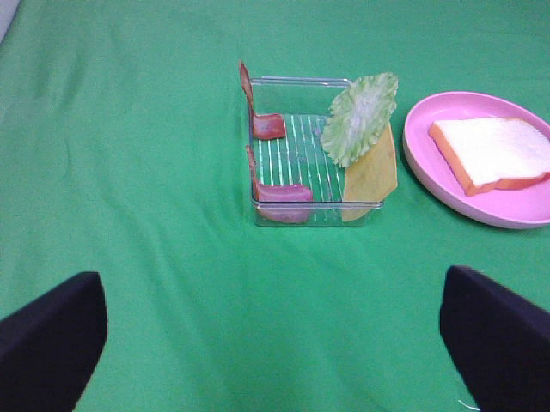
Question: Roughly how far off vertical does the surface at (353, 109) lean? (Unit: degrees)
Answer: approx. 29°

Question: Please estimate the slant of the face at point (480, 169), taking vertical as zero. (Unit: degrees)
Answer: approx. 88°

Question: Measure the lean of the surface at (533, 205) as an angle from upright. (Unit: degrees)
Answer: approx. 79°

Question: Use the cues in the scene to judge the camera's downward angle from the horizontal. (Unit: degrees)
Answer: approx. 55°

